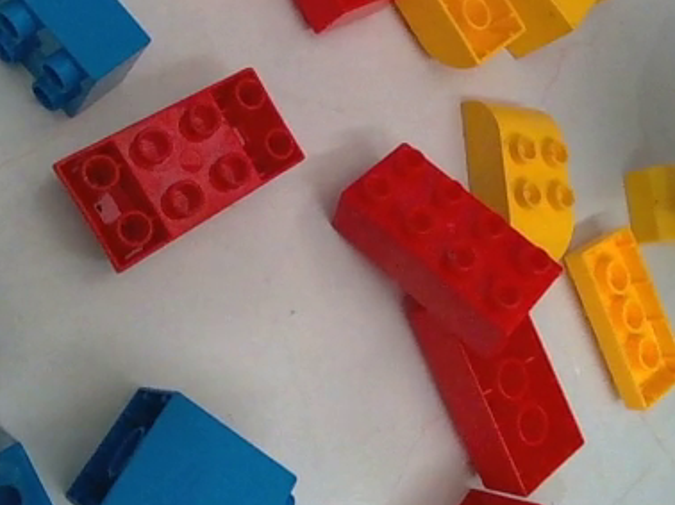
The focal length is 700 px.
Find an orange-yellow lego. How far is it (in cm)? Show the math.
Location: (608, 273)
Edges: (596, 241), (660, 396)
Apparent size = √((660 − 596)² + (396 − 241)²) = 168 px
Real size ≈ 6.4 cm
Distance from the camera = focal length × real size / apparent size = 700 × 6.4 / 168 = 26.7 cm
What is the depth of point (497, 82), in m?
0.280
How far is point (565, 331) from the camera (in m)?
0.267
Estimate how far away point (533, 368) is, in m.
0.225
